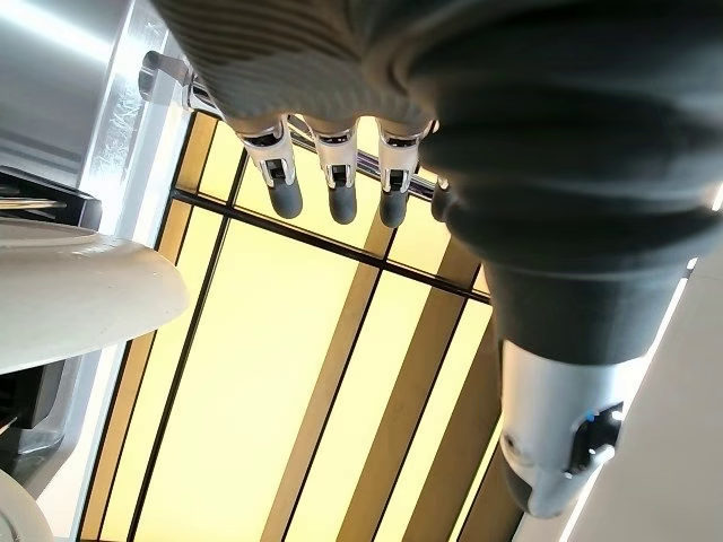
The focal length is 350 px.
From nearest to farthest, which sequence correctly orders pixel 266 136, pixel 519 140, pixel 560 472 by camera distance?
pixel 519 140 → pixel 560 472 → pixel 266 136

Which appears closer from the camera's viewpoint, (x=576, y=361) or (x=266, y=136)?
(x=576, y=361)

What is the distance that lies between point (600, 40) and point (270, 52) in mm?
55

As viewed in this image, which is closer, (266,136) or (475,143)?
(475,143)

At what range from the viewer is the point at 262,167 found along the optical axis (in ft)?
0.476

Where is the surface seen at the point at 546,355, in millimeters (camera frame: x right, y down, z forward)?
(33, 12, 65)

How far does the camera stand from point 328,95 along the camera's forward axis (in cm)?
7.8

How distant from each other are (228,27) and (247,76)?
12 mm

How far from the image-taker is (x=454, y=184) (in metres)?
0.063

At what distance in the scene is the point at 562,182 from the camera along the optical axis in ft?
0.168

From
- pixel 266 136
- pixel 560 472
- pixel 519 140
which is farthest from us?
pixel 266 136

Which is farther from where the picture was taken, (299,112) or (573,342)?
(299,112)

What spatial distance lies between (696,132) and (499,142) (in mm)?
24

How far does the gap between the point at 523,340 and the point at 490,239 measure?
0.068 ft

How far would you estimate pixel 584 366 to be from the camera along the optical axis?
63 millimetres

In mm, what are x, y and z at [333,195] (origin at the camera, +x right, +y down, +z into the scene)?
(-18, -48, 179)

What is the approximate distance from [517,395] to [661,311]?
0.095 ft

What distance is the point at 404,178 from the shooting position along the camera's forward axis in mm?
167

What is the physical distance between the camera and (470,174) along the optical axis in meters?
0.059

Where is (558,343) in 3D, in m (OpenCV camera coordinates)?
(0.034, 0.009, 0.063)

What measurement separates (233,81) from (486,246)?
0.066 metres

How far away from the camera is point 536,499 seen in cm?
7.7

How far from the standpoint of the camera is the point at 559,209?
54mm
